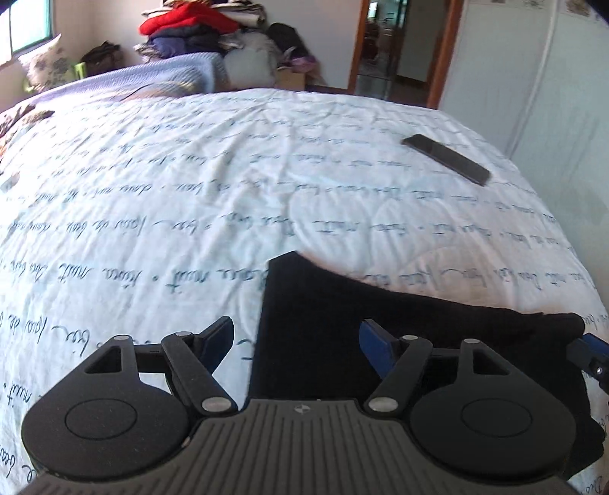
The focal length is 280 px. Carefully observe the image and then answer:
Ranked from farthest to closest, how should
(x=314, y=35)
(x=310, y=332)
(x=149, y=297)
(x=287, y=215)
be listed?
1. (x=314, y=35)
2. (x=287, y=215)
3. (x=149, y=297)
4. (x=310, y=332)

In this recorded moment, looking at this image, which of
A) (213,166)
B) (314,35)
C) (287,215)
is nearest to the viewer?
(287,215)

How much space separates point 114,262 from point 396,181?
1.128 feet

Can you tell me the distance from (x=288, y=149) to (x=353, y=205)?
5.63 inches

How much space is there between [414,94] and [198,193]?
3727 millimetres

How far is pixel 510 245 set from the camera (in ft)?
0.926

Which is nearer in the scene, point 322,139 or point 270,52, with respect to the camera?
point 322,139

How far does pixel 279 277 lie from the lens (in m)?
0.218

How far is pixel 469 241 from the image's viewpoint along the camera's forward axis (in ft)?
0.925

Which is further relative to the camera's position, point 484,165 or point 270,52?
point 270,52

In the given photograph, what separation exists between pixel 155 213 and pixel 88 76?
8.663 feet

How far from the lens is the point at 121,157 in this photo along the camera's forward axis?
361 mm

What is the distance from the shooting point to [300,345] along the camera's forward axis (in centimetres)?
17.9

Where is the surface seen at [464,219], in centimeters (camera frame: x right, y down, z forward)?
(20.2, -4.4, 30.7)

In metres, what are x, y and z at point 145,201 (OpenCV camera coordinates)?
(-0.180, -0.062, 0.291)

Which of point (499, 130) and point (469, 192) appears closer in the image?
point (469, 192)

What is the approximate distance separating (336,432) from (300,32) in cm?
266.6

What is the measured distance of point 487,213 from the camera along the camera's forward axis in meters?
0.321

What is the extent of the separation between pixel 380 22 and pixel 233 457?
15.740ft

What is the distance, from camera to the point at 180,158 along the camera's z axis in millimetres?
354

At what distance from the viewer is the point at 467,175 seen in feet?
1.265

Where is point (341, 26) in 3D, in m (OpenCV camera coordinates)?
(0.349, -1.957, 1.829)

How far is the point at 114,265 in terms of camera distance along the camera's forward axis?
22.7cm
